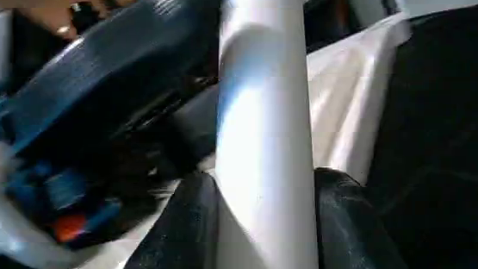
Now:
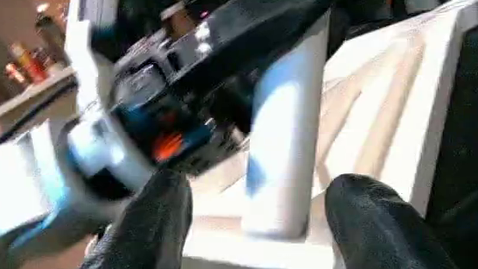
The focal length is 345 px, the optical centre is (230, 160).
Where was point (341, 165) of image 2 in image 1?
hidden
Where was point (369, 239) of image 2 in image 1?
on the gripper
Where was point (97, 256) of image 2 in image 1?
on the gripper
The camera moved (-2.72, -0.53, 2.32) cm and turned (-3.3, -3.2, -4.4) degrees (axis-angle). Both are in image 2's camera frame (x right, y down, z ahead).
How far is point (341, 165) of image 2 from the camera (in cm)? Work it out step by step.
Same point in image 1: hidden, so can't triangulate
Depth: about 32.3 cm
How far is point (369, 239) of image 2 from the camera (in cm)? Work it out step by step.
Same point in image 1: it moves with the camera, so can't triangulate
Depth: about 8.2 cm
